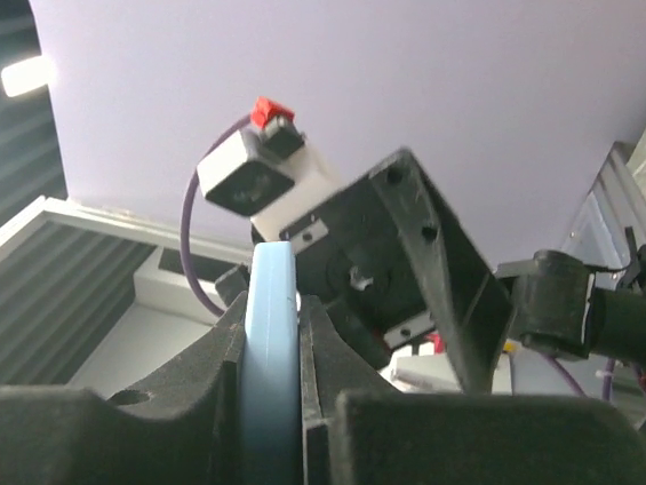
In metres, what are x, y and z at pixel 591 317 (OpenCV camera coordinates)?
(0.234, 0.065, 0.441)

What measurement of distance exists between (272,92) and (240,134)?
1.574 feet

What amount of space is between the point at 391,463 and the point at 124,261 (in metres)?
3.84

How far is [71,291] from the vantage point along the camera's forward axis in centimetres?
311.7

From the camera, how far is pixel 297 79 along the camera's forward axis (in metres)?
0.69

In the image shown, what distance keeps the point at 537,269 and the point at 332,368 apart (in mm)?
405

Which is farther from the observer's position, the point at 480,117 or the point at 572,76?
the point at 480,117

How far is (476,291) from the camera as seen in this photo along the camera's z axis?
245 millimetres

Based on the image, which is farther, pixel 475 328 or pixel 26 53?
pixel 26 53

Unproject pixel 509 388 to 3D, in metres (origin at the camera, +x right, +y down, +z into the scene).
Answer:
(0.312, 0.245, 0.847)

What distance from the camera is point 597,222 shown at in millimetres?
658

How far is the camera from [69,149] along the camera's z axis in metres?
0.86

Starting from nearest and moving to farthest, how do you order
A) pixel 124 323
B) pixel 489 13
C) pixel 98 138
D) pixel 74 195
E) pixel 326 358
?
1. pixel 326 358
2. pixel 489 13
3. pixel 98 138
4. pixel 74 195
5. pixel 124 323

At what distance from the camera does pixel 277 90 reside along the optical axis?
71.2 cm

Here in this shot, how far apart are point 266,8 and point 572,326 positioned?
0.52m

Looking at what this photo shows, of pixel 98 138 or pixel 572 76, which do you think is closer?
pixel 572 76

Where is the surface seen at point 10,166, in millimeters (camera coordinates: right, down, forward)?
(-1650, -402, 2526)

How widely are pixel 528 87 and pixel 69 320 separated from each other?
3254 millimetres

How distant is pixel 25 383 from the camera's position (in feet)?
9.56

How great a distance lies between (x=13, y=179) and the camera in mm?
2555

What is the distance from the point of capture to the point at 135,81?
2.471 ft

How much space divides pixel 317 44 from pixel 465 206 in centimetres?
32.1

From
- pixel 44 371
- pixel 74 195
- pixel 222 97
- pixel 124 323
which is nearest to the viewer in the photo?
pixel 222 97
